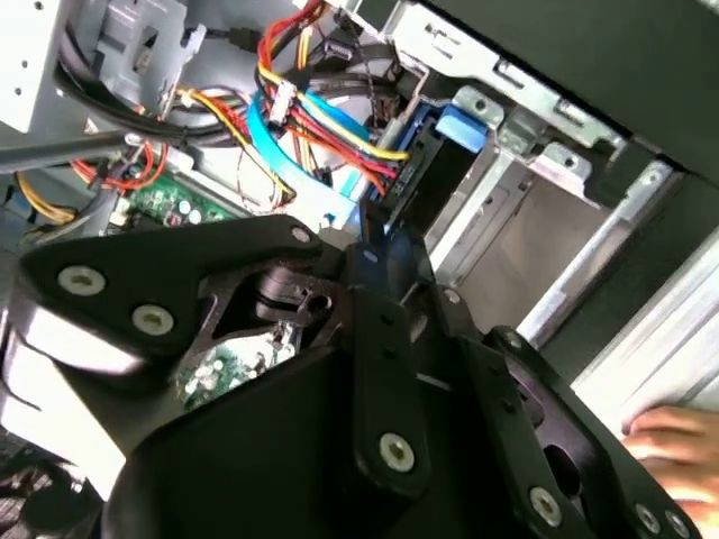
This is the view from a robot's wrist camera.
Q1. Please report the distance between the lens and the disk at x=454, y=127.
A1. About 14.6 centimeters.

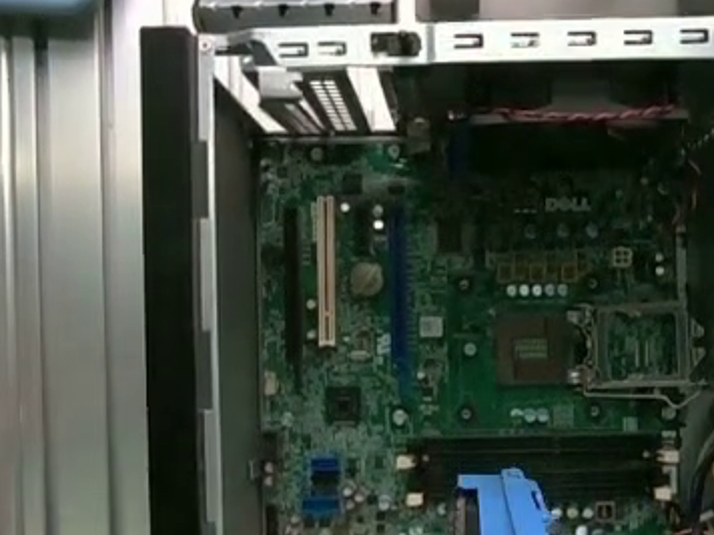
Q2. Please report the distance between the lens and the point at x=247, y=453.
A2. About 44.7 centimeters.

